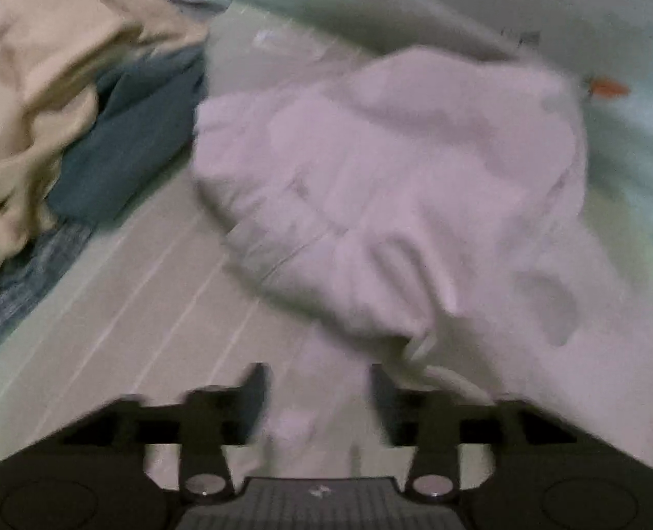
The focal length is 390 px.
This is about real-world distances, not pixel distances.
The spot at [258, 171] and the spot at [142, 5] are 24.1 centimeters apart.
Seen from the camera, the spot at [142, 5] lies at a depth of 28.9 centimeters.
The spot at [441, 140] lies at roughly 32.1 centimeters from the camera.
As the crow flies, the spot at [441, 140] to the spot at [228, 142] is 18.5 centimeters.
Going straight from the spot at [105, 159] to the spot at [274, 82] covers 21.8 centimeters.
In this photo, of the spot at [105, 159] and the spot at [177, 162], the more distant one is the spot at [177, 162].
